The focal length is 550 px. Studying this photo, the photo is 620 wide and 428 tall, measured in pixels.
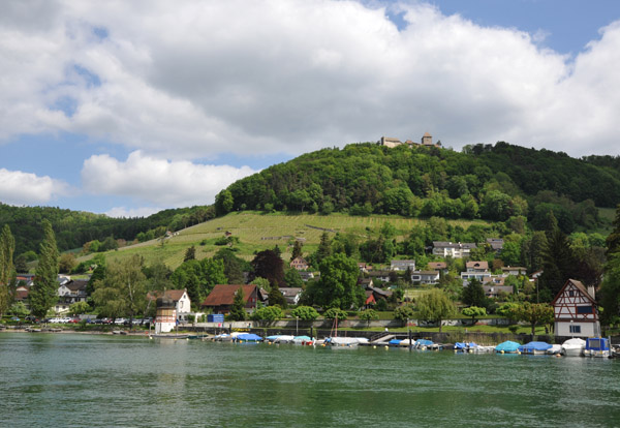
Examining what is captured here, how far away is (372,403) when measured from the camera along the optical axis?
32.8 m

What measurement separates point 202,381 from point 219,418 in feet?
43.4

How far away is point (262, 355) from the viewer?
6384 cm

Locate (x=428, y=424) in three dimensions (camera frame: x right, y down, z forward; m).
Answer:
(5.93, 10.54, 27.61)

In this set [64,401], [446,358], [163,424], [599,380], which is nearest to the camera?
[163,424]

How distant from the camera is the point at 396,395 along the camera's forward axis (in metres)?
35.7

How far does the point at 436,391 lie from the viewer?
3766 cm

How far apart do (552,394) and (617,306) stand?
36.1m

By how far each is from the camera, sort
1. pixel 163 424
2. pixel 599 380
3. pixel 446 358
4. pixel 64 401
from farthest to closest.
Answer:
pixel 446 358 → pixel 599 380 → pixel 64 401 → pixel 163 424

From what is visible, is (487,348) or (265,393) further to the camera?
(487,348)

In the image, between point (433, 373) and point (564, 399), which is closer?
point (564, 399)

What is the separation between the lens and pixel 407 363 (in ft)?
180

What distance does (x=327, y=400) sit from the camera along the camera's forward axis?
110ft

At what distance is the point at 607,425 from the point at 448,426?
26.0 feet

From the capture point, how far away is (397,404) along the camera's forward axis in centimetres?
3256

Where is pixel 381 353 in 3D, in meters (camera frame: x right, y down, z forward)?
(8.81, 17.04, 67.56)

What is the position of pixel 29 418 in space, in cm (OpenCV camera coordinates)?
(-1392, 1012, 2733)

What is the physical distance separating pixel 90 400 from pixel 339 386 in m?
16.6

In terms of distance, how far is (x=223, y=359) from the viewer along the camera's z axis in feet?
190

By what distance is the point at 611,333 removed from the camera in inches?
2746

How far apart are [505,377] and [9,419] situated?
35618 millimetres

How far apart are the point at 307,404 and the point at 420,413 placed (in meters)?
6.47
